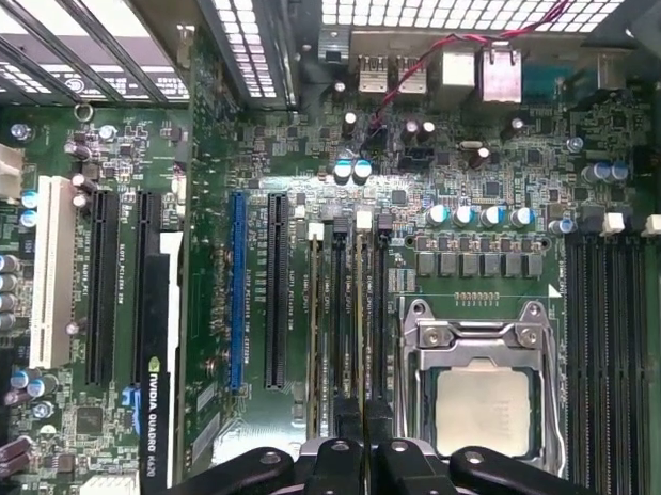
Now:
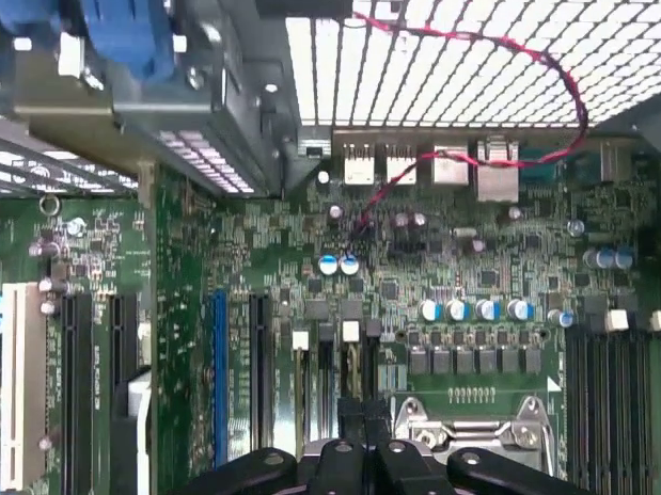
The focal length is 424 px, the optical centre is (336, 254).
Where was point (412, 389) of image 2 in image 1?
[420, 292]
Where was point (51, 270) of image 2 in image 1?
[83, 170]
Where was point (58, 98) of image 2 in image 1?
out of view
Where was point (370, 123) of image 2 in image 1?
[385, 23]
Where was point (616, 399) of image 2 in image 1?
[614, 304]
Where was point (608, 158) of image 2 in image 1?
[604, 69]
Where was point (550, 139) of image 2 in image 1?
[550, 48]
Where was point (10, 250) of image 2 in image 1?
[45, 152]
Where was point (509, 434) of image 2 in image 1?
[513, 334]
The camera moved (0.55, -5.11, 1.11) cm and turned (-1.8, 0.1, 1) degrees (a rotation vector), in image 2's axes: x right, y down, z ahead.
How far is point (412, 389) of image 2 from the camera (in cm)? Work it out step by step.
In image 1: (420, 292)
Lens distortion: small
Without the rotation = (420, 292) rotated by (1.8, -0.1, -1) degrees = (420, 277)
Parallax in y = 277 - 389 = -112 px
Pixels from centre = 277 - 254 = 23 px
Depth = (focal length × move down - pixels from centre × move ahead) / parallax = (424 × (-5.11) - 23 × 1.11) / (-112) = (-2166.64 - 25.53) / (-112) = -2192.17 / (-112) = 19.6 cm
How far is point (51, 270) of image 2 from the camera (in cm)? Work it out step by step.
In image 1: (83, 170)
Lens distortion: small
Without the rotation = (83, 170) rotated by (1.8, -0.1, -1) degrees = (79, 160)
Parallax in y = 160 - 270 = -110 px
Pixels from centre = 160 - 254 = -94 px
Depth = (focal length × move down - pixels from centre × move ahead) / parallax = (424 × (-5.11) - (-94) × 1.11) / (-110) = (-2166.64 - (-104.34)) / (-110) = -2062.3 / (-110) = 18.7 cm
